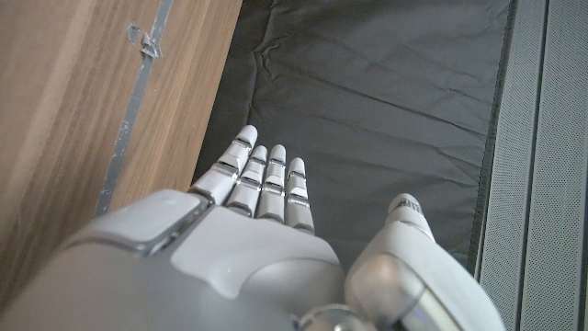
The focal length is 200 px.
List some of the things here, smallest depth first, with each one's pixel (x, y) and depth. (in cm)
brown wooden panel: [164, 144], 30.6 cm
black fabric sheet: [379, 101], 59.2 cm
gray perforated metal panel: [500, 271], 109.6 cm

